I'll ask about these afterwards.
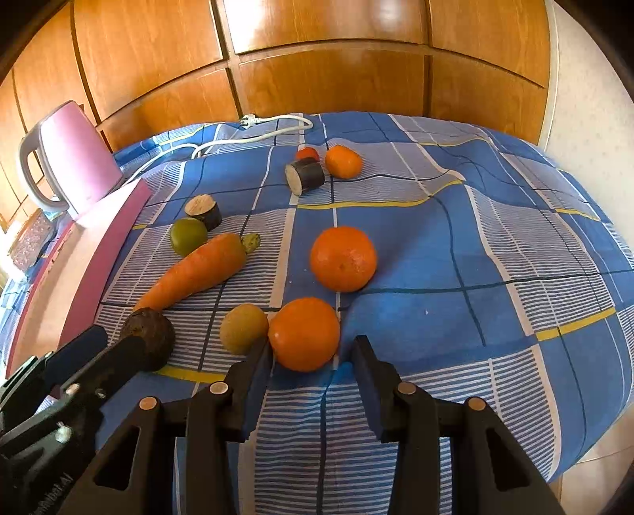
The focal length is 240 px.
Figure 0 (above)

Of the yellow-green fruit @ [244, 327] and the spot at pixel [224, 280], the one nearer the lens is the yellow-green fruit @ [244, 327].
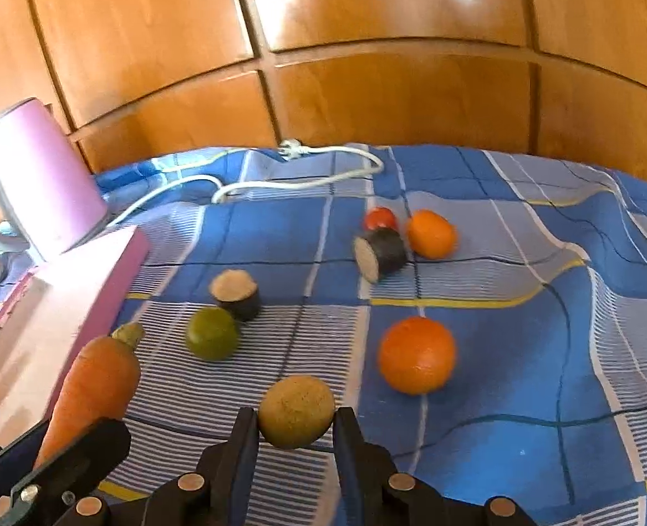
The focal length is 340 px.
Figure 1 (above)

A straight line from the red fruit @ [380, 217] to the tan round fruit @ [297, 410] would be 199 millimetres long.
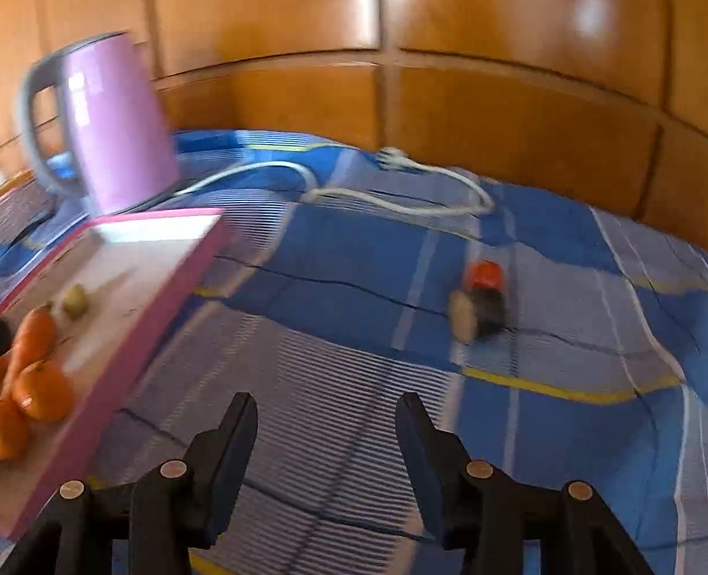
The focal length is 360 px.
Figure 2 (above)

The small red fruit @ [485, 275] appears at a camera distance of 249 millimetres.
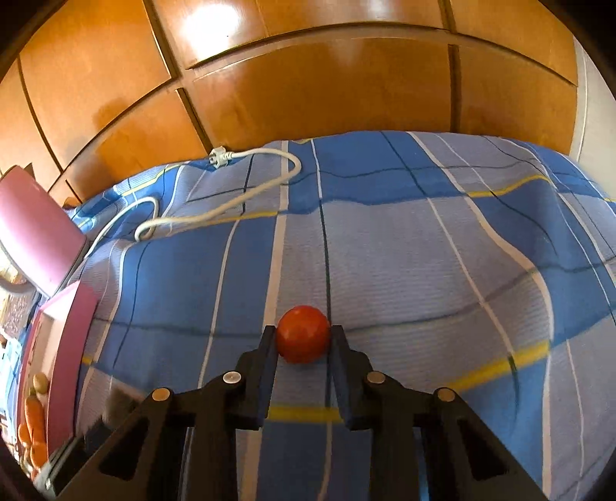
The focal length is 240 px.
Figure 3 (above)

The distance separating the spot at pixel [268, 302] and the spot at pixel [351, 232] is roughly 77 millimetres.
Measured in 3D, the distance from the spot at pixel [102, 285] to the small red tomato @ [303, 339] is 258 millimetres.
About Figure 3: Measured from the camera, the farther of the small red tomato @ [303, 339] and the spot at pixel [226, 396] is the small red tomato @ [303, 339].
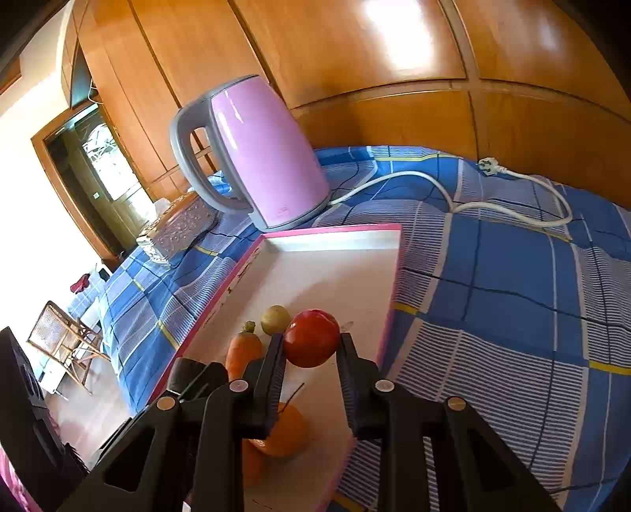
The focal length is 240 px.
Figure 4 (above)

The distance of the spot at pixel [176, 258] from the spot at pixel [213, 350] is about 310 millimetres.
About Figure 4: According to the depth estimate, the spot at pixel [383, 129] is 376 millimetres from the camera.
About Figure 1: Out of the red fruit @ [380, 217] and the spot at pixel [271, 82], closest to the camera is the red fruit @ [380, 217].
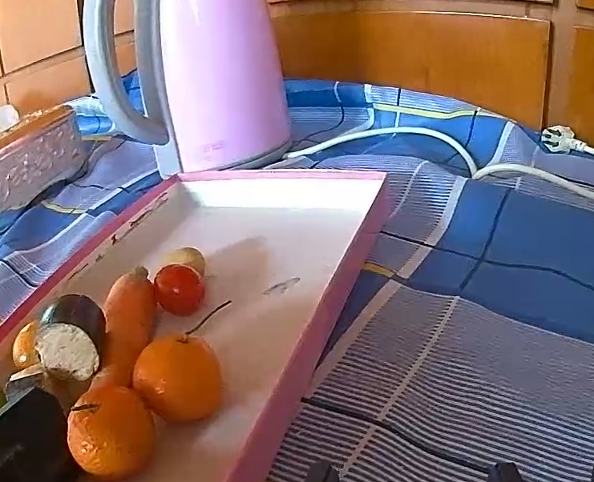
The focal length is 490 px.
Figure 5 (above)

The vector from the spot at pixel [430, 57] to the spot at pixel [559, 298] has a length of 367 millimetres.
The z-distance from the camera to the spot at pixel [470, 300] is 265 millimetres.
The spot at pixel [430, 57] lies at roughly 530 millimetres from the camera.
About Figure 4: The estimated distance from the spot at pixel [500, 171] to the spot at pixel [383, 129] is 223 millimetres.
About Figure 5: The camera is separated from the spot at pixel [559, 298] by 260 millimetres.
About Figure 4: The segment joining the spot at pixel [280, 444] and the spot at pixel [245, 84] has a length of 382 millimetres.
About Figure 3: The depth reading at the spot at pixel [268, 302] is 150 millimetres.
